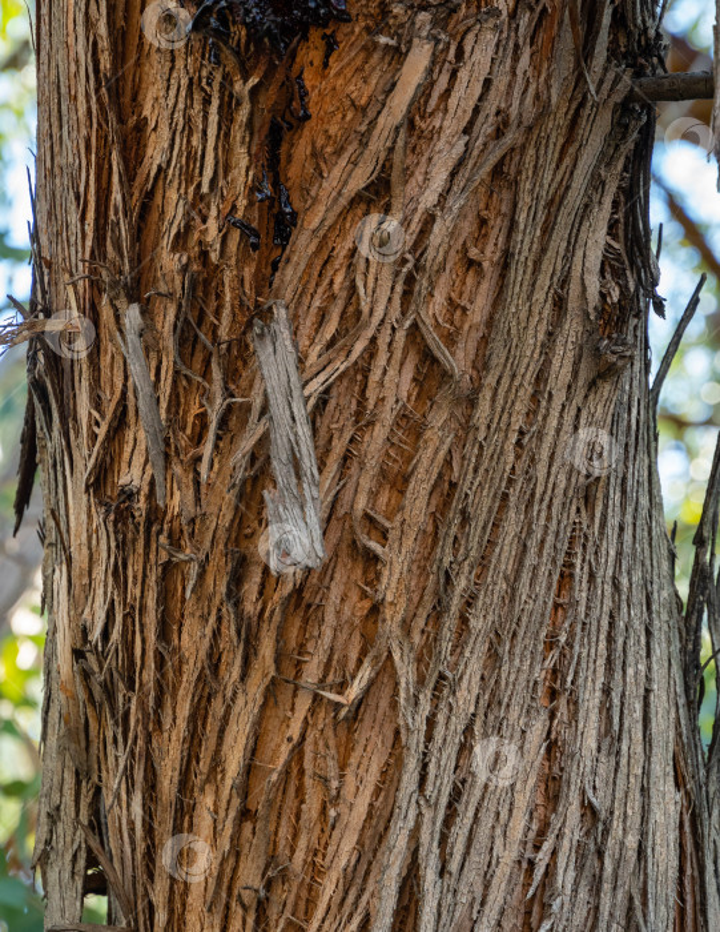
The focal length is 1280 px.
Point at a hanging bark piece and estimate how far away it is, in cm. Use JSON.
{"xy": [288, 450], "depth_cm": 62.3}
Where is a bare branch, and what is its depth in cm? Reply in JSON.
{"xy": [675, 342], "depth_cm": 78.1}
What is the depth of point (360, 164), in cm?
66.4
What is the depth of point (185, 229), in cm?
67.7
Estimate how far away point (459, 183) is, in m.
0.670
